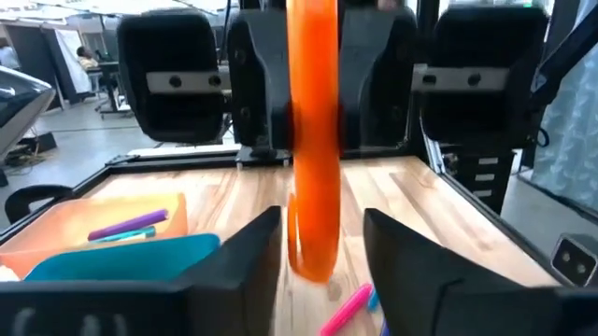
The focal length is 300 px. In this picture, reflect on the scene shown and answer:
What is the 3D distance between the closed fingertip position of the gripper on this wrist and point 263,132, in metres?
0.055

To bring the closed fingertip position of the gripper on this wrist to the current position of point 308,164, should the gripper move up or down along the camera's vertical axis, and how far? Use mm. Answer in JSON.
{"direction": "up", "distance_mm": 21}

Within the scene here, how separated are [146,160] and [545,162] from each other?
2.971 m

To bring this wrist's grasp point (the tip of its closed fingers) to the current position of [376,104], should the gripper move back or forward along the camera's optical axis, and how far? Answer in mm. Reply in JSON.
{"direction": "forward", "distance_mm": 21}

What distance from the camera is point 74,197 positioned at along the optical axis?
586mm

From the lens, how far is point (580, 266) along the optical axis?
0.309 meters

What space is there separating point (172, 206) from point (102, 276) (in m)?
0.139

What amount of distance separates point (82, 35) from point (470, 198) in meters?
7.034

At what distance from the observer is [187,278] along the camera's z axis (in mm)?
58

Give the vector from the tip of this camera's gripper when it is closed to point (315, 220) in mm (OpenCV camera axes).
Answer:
(-6, -5, -27)

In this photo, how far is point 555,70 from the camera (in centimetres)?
60.4

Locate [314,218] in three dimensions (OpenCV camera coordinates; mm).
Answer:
(4, 13, 82)

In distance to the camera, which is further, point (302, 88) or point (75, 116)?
point (75, 116)

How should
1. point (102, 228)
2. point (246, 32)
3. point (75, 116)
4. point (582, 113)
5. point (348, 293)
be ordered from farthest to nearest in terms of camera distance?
point (75, 116) > point (582, 113) > point (102, 228) > point (348, 293) > point (246, 32)

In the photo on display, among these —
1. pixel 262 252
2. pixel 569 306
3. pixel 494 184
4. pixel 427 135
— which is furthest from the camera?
pixel 494 184

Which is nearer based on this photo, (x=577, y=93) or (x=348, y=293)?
(x=348, y=293)

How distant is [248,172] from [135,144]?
3.970m

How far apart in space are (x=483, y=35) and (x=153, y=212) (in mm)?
460

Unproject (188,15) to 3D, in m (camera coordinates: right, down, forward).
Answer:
(-0.051, -0.070, 0.136)

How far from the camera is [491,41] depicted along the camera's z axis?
129 mm

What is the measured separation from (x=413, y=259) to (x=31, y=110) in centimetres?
31.1

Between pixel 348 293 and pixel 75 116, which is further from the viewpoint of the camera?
pixel 75 116

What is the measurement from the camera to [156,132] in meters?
0.157

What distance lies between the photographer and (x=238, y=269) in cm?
6.2

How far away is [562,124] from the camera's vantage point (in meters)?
2.302

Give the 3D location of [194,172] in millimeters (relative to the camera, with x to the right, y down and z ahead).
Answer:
(-250, 4, 712)

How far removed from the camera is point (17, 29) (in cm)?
470.7
